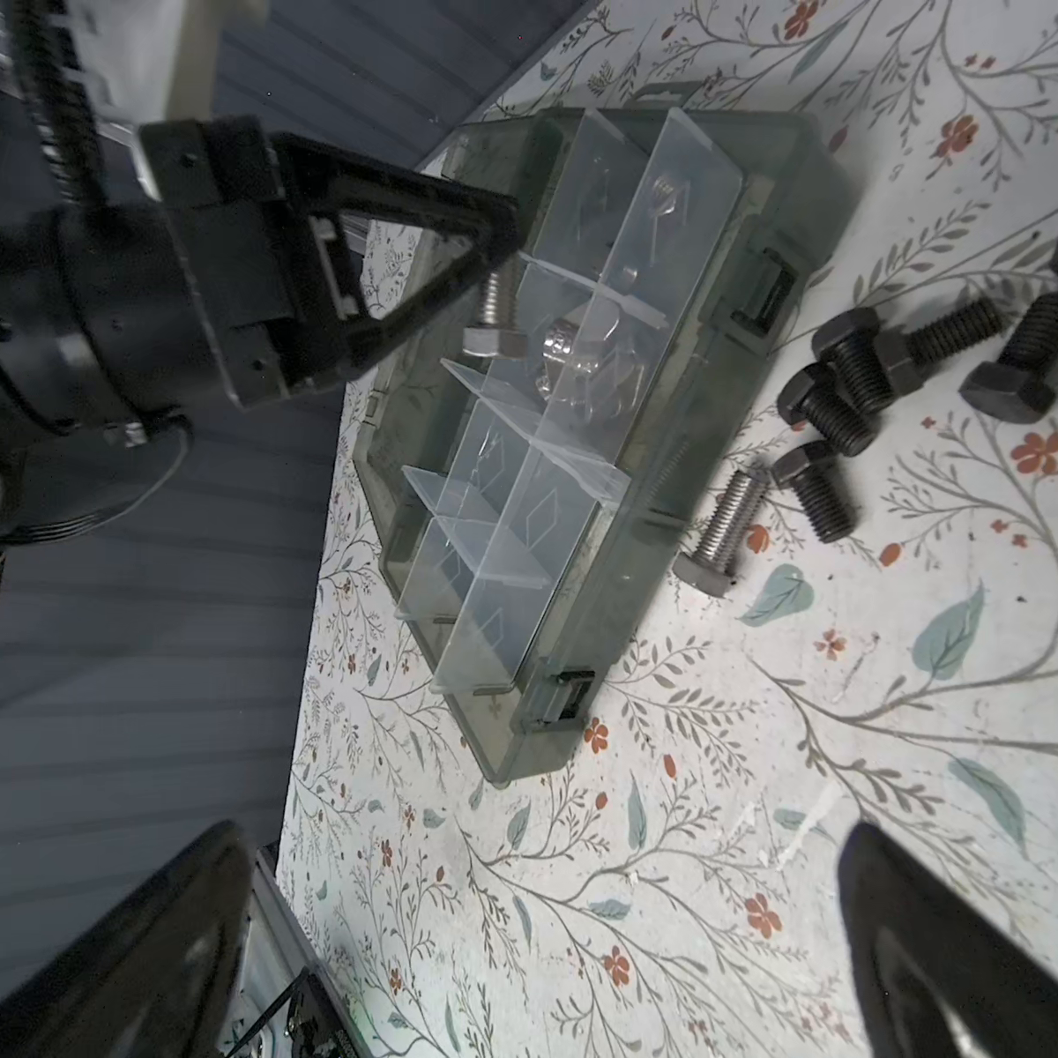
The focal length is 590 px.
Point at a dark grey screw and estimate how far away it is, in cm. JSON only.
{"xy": [801, 468], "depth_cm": 22.0}
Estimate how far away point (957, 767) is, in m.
0.187
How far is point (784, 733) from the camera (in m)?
0.232
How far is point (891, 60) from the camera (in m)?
0.235
